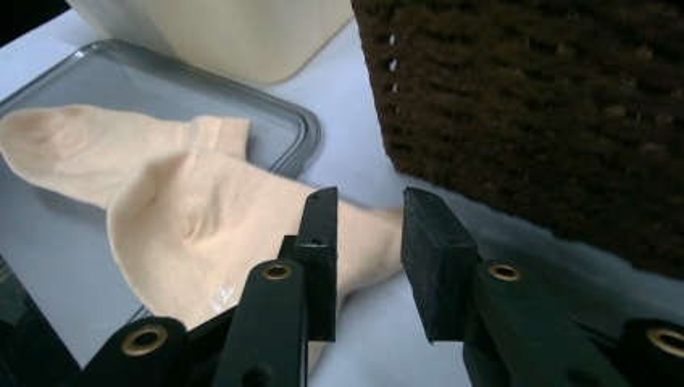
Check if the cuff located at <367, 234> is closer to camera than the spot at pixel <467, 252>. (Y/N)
N.

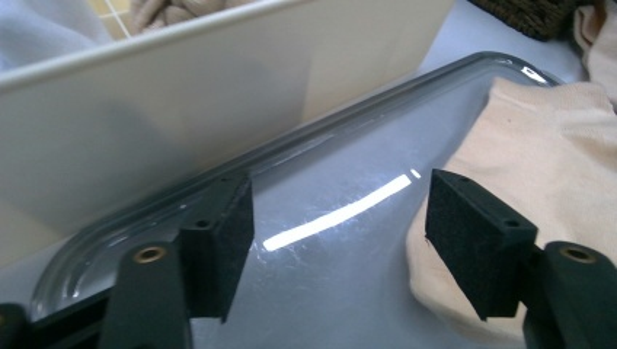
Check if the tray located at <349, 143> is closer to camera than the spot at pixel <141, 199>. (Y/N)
N.

